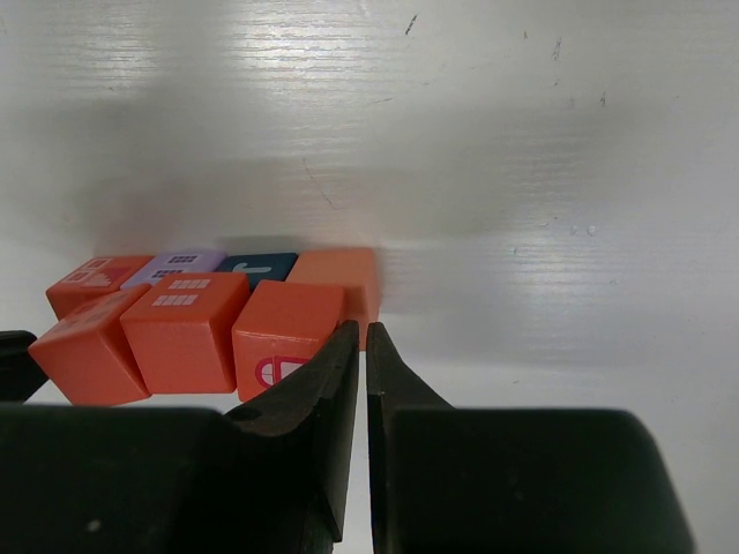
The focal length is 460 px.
**which is nearer, the red wood block at (101, 276) or the orange block at (178, 326)
Return JSON.**
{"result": "orange block"}

**What's the distance from my viewpoint to the dark blue block at (260, 266) in millimeters? Return JSON.**
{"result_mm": 172}

**Edge to edge, how wide is the orange block at (178, 326) in millimeters? Return JSON.**
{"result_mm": 31}

**Tell me how far it is between the dark blue block at (260, 266) and the purple block at (183, 260). I need it in millimeters. Return JSON.**
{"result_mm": 33}

**How far are the red wood block at (101, 276) and the orange block at (178, 326) from each other in millimeters? Return JSON.**
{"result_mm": 66}

